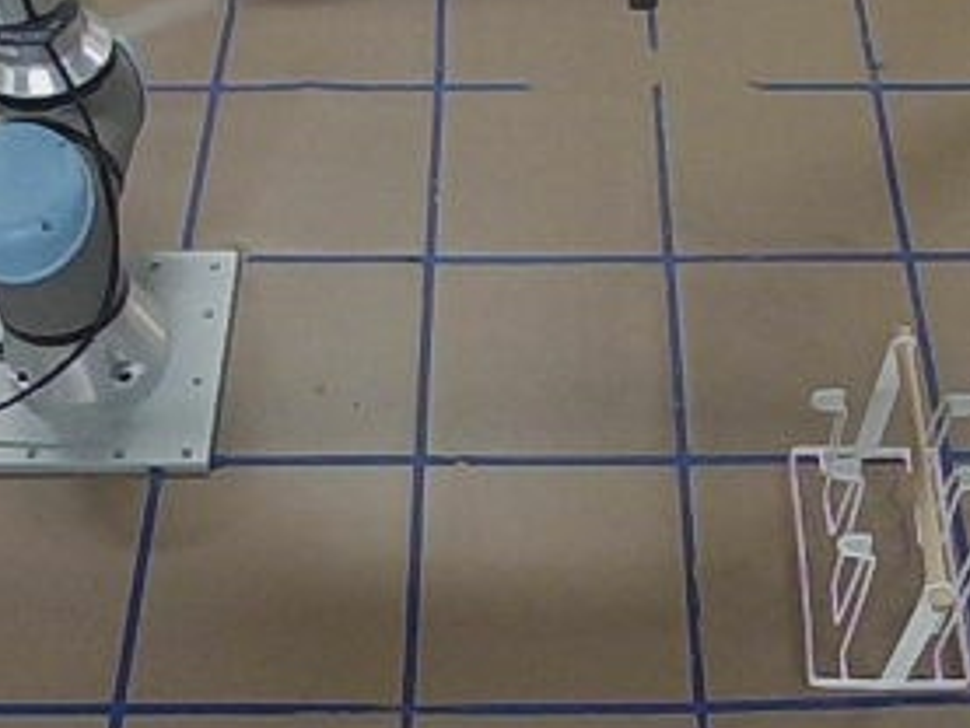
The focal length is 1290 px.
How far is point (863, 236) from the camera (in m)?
1.308
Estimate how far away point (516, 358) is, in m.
1.240
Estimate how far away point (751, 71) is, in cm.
143.2
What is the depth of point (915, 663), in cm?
106.5
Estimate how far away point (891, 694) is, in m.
1.062
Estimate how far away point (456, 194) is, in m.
1.346
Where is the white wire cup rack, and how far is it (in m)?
(887, 582), 1.115 m
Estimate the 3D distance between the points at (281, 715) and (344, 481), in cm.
23.0
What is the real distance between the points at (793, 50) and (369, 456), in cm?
69.2
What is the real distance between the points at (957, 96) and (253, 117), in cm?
76.3
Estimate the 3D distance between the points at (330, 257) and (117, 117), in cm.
25.8
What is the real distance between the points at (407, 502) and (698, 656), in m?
0.293
